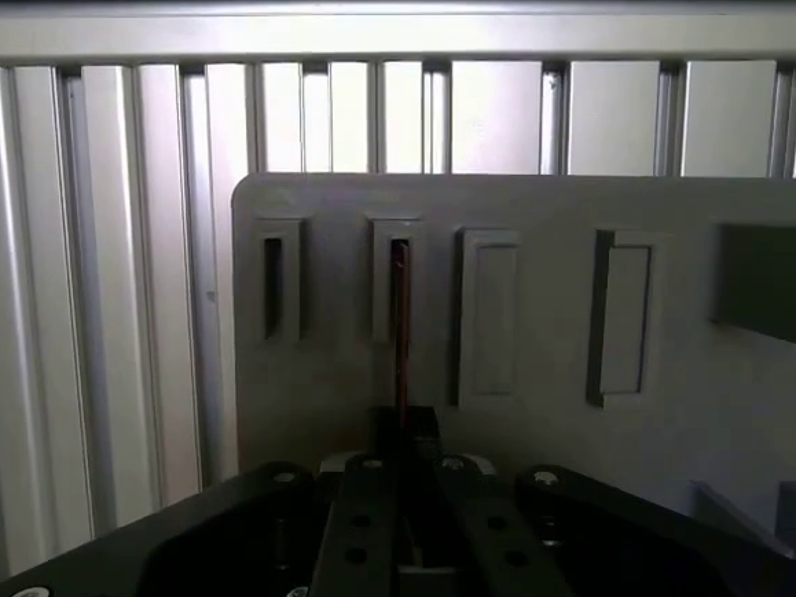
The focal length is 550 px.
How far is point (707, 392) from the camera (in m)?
0.185
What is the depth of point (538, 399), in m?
0.183
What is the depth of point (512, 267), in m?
0.169
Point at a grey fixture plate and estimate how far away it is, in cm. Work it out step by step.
Location: (638, 394)
Edges: (512, 470), (516, 176)
Apparent span = sqrt((516 - 512)**2 + (470 - 176)**2) = 294 px
True span ~ 10.0 cm
Depth = focal length * true span / apparent span = 550 * 10.0 / 294 = 18.7 cm
